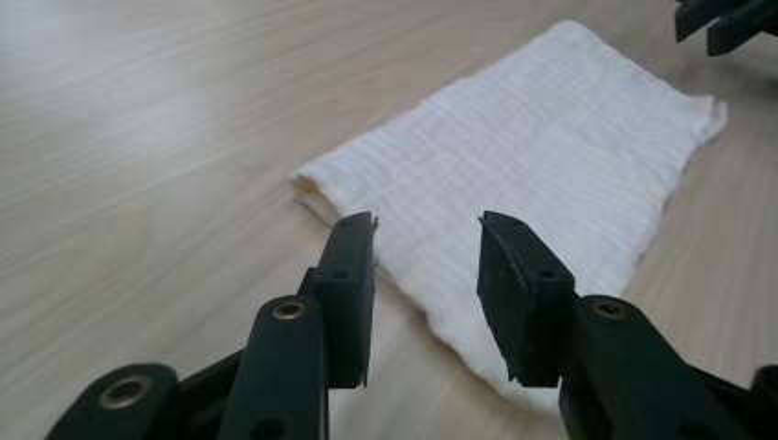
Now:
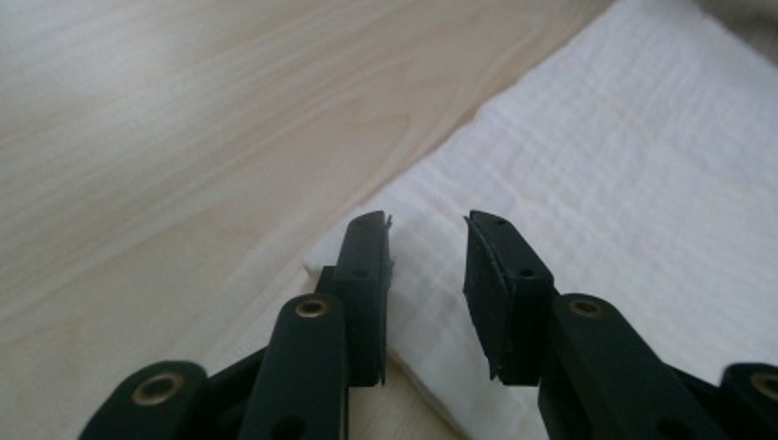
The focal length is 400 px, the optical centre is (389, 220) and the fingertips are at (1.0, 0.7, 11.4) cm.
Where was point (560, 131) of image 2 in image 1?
[475, 113]
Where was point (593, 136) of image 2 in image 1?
[501, 118]
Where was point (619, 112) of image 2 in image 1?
[523, 103]
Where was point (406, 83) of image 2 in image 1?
[373, 89]
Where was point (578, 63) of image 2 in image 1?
[497, 72]
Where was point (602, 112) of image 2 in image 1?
[510, 103]
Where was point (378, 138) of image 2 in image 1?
[348, 121]
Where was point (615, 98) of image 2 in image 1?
[521, 94]
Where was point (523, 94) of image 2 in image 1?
[452, 91]
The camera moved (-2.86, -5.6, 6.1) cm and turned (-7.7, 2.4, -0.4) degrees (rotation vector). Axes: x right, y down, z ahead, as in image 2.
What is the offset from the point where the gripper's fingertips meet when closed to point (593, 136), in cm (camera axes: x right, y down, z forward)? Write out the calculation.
Match in image 1: (501, 118)
Lens distortion: small
Corrected for the turn = (501, 118) rotated by (7.7, -2.4, 0.4) degrees = (489, 61)
Parallax in x = 489 - 593 = -104 px
Pixels from centre = 489 - 389 = 100 px
Depth = (focal length * move right - pixels from centre * move ahead) / parallax = (400 * (-2.86) - 100 * 6.1) / (-104) = (-1144 - 610) / (-104) = -1754 / (-104) = 16.9 cm
Right of the camera: about 8.8 cm
Down from the camera: about -3.6 cm
Offset = (right, down, depth) - fingertips = (8.8, -3.6, 16.9) - (1.0, 0.7, 11.4) = (7.8, -4.3, 5.5) cm
Would closing now pinch that exact spot? no
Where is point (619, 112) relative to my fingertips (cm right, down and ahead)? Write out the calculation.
Match in image 1: (523, 103)
Lens distortion: small
Corrected for the turn = (523, 103) rotated by (7.7, -2.4, 0.4) degrees = (512, 45)
Parallax in x = 512 - 619 = -107 px
Pixels from centre = 512 - 389 = 123 px
Depth = (focal length * move right - pixels from centre * move ahead) / parallax = (400 * (-2.86) - 123 * 6.1) / (-107) = (-1144 - 750.3) / (-107) = -1894.3 / (-107) = 17.7 cm
Right of the camera = (x - centre x) * depth / focal length = (619 - 389) * 17.7 / 400 = 10.2 cm
Down from the camera = (y - centre y) * depth / focal length = (112 - 220) * 17.7 / 400 = -4.8 cm
Offset = (right, down, depth) - fingertips = (10.2, -4.8, 17.7) - (1.0, 0.7, 11.4) = (9.2, -5.5, 6.3) cm
Would closing now pinch that exact spot? no
